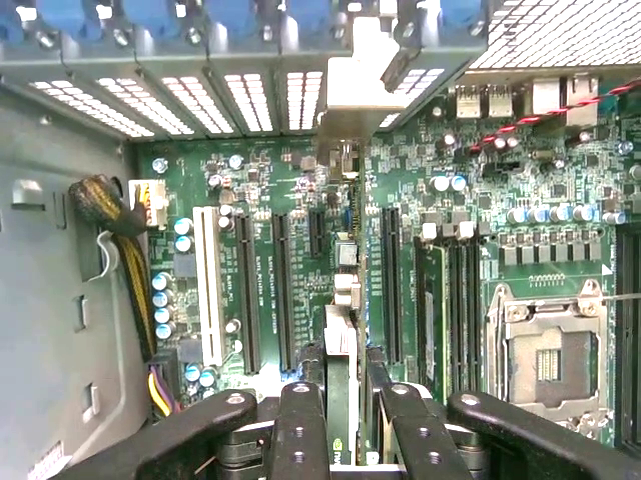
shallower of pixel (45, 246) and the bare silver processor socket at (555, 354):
Pixel (45, 246).
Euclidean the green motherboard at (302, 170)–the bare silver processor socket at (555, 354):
18.7 cm.
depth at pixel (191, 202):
21.8 cm.
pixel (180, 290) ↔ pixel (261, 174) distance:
7.9 cm.
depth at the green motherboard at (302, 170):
22.1 cm.
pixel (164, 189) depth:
21.6 cm.
